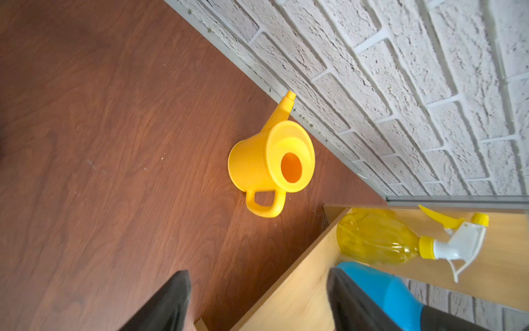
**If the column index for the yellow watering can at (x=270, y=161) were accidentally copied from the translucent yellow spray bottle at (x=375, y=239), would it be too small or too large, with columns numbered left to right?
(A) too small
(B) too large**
(B)

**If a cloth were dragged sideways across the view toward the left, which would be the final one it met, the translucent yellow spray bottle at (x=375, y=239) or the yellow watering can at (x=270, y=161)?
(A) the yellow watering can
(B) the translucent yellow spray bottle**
(A)

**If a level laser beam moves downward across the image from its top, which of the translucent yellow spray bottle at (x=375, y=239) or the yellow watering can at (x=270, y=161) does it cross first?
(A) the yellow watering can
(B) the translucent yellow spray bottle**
(A)

